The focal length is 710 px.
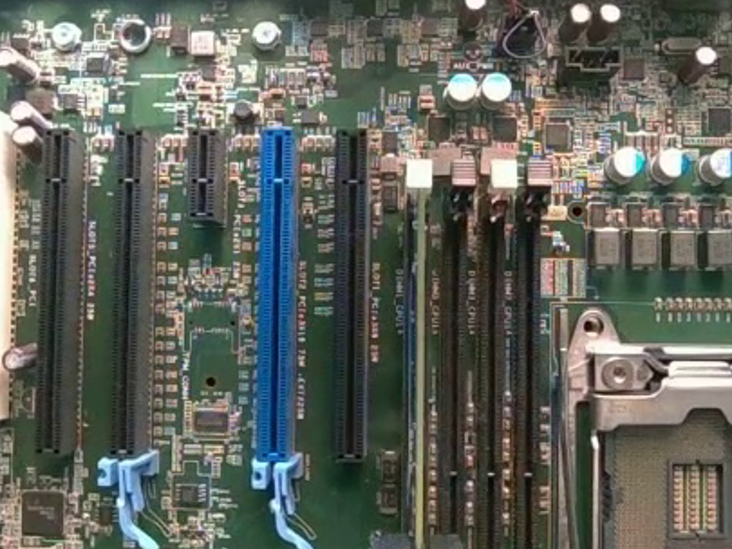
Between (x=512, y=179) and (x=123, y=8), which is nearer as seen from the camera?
(x=512, y=179)

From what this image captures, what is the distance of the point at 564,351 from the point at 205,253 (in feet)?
0.346

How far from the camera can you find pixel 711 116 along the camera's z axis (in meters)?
0.200

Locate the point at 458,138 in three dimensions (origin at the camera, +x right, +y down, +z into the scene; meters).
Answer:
(0.026, -0.039, 0.204)

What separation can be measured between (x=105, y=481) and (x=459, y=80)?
0.144 meters

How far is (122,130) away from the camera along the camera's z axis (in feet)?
0.658

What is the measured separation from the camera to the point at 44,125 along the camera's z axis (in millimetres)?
204

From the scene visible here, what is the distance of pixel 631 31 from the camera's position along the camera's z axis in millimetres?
203

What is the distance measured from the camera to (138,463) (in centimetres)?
19.2

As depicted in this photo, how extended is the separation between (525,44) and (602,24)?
0.022 metres

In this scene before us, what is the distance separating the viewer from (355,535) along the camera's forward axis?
199mm

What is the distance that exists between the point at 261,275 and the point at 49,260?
0.196 ft

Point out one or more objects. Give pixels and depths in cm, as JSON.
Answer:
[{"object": "silver-framed processor socket", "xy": [703, 481], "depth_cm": 19.2}, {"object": "green motherboard", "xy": [217, 349], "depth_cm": 20.3}]

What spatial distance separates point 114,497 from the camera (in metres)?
0.202

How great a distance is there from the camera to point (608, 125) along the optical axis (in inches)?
7.94

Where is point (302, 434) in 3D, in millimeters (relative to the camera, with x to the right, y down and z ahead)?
(-18, 45, 201)
